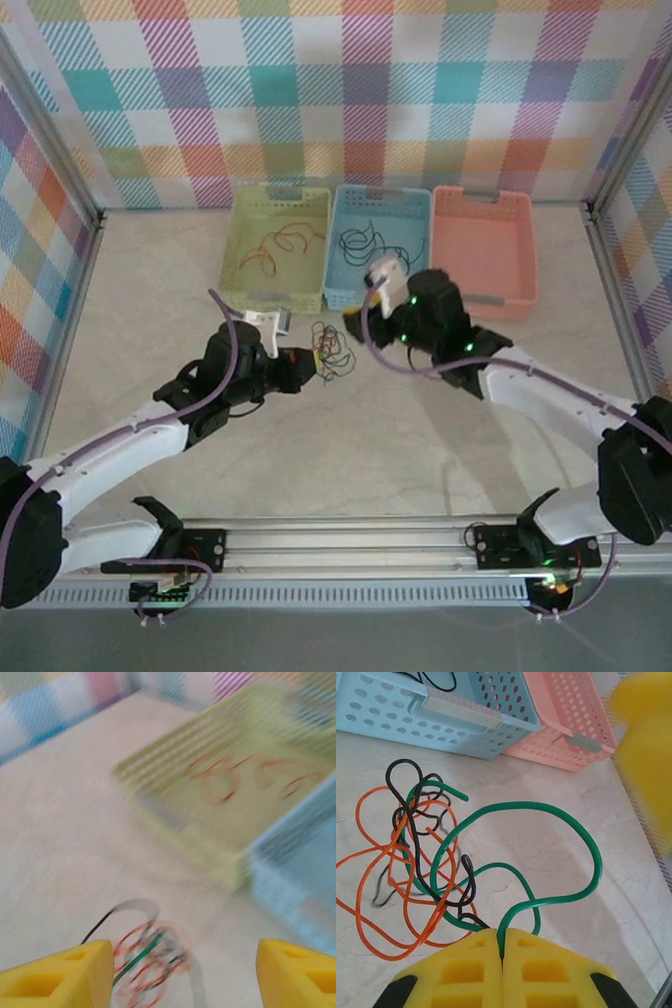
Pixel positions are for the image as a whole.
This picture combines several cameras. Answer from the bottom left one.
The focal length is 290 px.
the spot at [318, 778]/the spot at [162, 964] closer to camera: spot at [162, 964]
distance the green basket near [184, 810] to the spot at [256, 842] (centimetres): 17
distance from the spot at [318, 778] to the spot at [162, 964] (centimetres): 33
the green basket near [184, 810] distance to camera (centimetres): 41
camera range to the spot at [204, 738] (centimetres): 45
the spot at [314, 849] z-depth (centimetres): 34
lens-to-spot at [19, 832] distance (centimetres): 44
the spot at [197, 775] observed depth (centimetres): 46
